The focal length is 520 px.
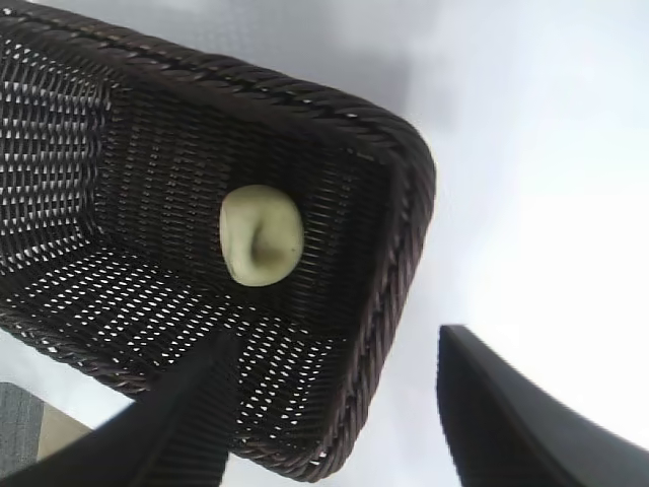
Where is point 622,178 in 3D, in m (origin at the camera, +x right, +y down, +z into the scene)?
(0.155, -0.028, 0.277)

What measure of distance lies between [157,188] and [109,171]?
0.139ft

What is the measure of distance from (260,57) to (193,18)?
5.5 cm

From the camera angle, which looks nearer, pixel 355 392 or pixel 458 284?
pixel 355 392

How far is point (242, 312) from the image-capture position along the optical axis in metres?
0.349

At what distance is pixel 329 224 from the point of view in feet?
1.075

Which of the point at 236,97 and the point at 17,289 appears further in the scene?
the point at 17,289

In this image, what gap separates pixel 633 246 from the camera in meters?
0.278

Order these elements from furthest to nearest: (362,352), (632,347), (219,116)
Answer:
(219,116)
(632,347)
(362,352)

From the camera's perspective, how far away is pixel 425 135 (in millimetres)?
306

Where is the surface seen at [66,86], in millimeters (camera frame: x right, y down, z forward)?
(-174, -97, 350)

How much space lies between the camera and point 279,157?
1.093 feet

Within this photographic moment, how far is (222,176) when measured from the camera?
34.7cm

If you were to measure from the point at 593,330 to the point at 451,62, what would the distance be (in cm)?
16.9

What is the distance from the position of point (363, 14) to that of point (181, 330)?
0.223m

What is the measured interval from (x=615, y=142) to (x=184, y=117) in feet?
0.856

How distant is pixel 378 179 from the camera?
0.315 metres

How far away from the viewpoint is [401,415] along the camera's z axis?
12.87 inches

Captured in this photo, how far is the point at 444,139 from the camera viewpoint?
0.992 feet

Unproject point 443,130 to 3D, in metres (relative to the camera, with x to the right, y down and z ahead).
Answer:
(0.067, -0.059, 0.302)

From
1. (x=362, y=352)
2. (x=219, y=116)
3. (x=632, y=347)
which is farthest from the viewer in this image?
(x=219, y=116)

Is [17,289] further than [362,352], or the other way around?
[17,289]

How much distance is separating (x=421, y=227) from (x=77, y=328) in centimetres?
22.5
